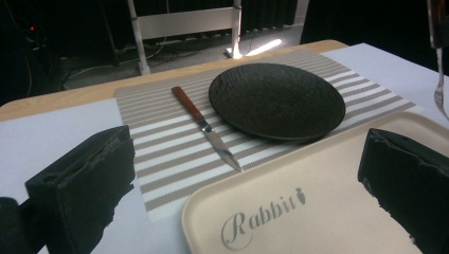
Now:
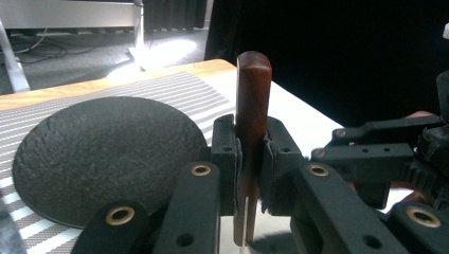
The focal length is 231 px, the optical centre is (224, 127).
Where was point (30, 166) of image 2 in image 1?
[218, 101]
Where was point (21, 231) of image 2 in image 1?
[222, 138]
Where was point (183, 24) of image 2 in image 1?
[274, 23]
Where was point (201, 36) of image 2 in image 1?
[291, 32]
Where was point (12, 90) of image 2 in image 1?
hidden
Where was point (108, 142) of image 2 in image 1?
[260, 93]
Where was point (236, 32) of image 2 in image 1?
[334, 21]
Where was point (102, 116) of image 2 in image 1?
[251, 76]
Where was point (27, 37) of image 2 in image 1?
[151, 46]
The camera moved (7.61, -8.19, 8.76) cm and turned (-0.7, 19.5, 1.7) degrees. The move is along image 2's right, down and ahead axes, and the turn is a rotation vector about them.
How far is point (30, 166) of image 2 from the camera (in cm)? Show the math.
Same point in image 1: (218, 101)
Lens distortion: small
With the camera's turn undone = (218, 101) rotated by (0.7, -19.5, -1.7) degrees = (134, 98)
Parallax in x = 134 - 30 = 104 px
Pixels from centre = 134 - 224 = -90 px
Depth = (focal length · move right - pixels from centre · move ahead) / parallax = (231 · 7.61 - (-90) · 8.76) / 104 = (1757.91 - (-788.4)) / 104 = 2546.31 / 104 = 24.5 cm
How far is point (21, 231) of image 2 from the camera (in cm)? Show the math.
Same point in image 1: (222, 138)
Lens distortion: small
With the camera's turn undone = (222, 138) rotated by (0.7, -19.5, -1.7) degrees = (140, 137)
Parallax in x = 140 - 21 = 119 px
Pixels from centre = 140 - 224 = -84 px
Depth = (focal length · move right - pixels from centre · move ahead) / parallax = (231 · 7.61 - (-84) · 8.76) / 119 = (1757.91 - (-735.84)) / 119 = 2493.75 / 119 = 21.0 cm
